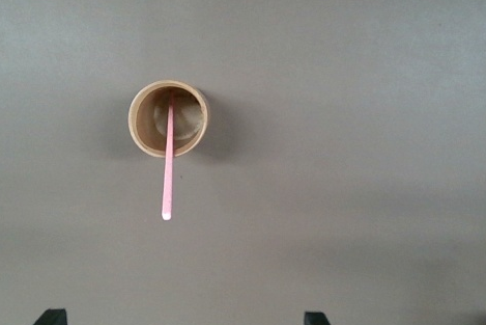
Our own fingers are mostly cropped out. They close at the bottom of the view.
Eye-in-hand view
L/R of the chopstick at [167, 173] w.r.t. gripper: Left.
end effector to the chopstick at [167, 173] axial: 221 mm.
